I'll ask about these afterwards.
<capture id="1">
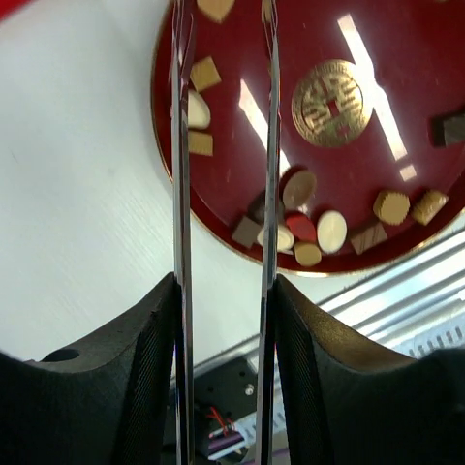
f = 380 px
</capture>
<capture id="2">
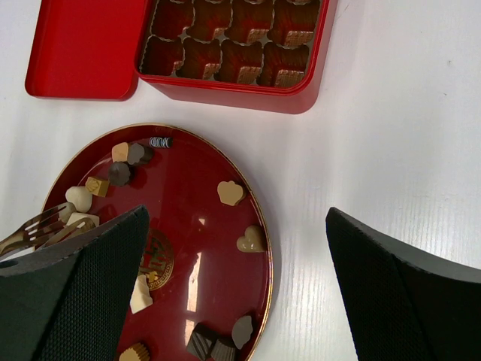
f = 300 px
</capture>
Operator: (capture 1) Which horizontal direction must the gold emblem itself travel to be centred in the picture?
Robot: left
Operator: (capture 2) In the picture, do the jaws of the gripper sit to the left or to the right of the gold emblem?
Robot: right
